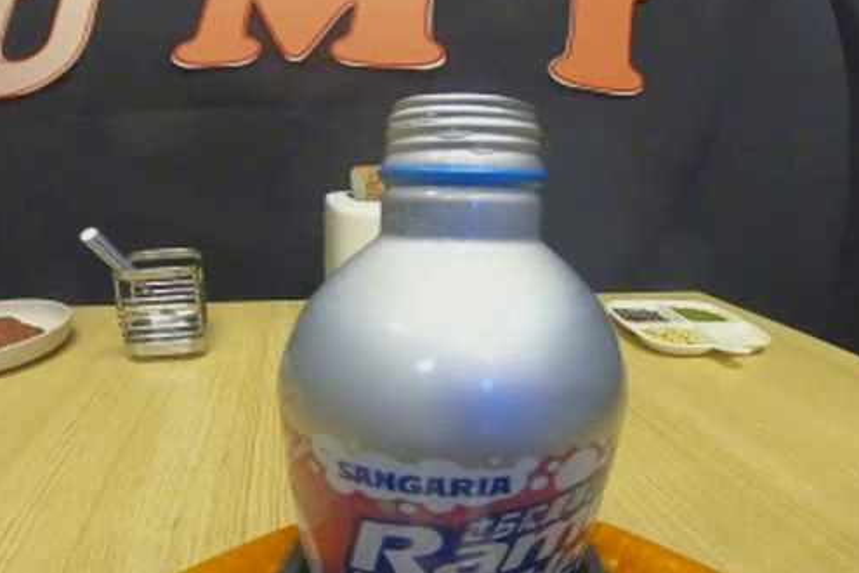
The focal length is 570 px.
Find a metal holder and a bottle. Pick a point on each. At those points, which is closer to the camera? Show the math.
Metal holder: at (158, 294), depth ≈ 40.6 cm
Bottle: at (452, 372), depth ≈ 8.2 cm
Comparison: 8.2 < 40.6
Answer: bottle
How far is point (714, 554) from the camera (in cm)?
21.1
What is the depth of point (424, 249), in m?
0.09
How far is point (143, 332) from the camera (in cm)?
40.3
